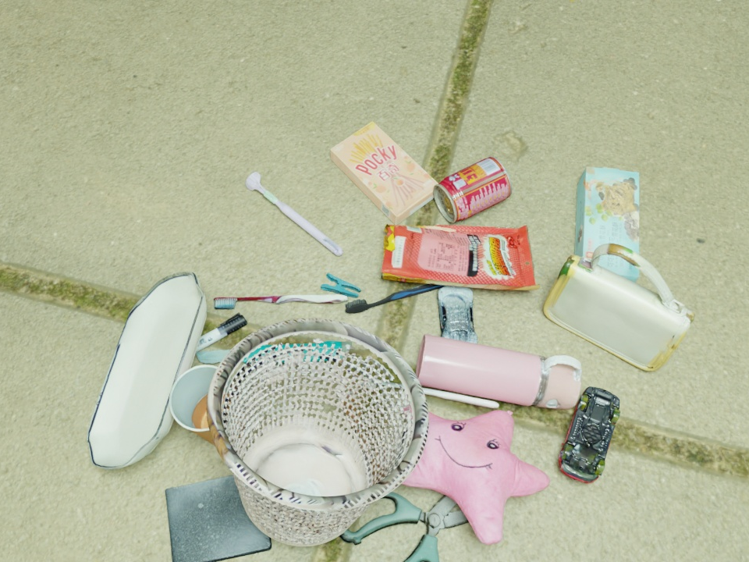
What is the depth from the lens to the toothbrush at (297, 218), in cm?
104.5
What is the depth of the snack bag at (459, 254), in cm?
97.9
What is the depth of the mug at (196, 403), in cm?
86.9
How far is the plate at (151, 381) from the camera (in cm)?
91.1
